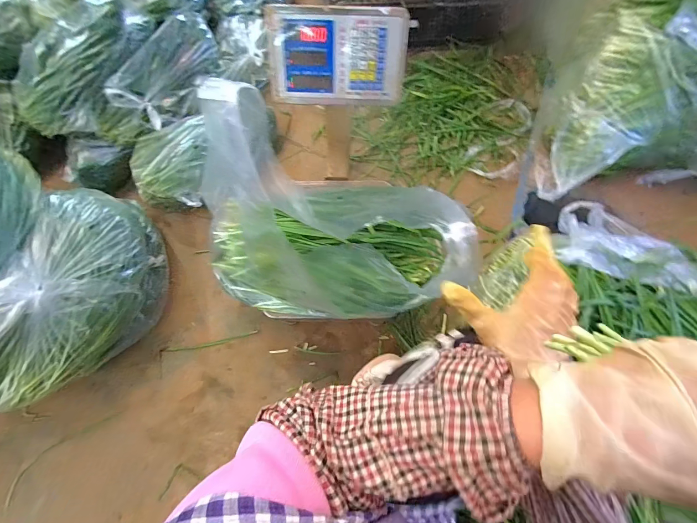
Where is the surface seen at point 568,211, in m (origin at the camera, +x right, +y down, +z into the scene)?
(0.464, -0.104, 0.677)

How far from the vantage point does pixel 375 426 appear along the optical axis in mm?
208

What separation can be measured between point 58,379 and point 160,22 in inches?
33.94

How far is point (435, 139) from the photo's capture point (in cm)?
92.6

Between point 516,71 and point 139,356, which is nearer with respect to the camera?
point 139,356

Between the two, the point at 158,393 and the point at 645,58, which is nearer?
the point at 645,58

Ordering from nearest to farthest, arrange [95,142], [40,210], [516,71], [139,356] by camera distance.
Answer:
[40,210] < [139,356] < [95,142] < [516,71]

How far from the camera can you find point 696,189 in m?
0.662

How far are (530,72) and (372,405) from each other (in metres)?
1.181

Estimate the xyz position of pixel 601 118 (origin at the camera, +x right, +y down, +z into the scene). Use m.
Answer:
(0.449, -0.253, 0.570)

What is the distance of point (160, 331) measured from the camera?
76.8 centimetres

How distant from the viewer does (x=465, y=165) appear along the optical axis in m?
0.904

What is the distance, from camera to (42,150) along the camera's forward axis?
0.905 meters

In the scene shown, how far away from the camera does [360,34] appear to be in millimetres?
553

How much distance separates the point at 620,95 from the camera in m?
0.574

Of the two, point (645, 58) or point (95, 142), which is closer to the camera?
point (645, 58)

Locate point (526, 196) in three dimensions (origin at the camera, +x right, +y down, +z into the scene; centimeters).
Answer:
(39.0, -14.2, 70.2)

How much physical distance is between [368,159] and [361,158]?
0.063 ft

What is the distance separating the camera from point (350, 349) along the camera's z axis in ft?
2.511

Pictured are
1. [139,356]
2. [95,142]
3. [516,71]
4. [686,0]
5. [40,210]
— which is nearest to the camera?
[686,0]

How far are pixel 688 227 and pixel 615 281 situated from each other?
1.085ft

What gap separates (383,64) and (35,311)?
0.778 meters

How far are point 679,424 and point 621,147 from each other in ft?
2.040
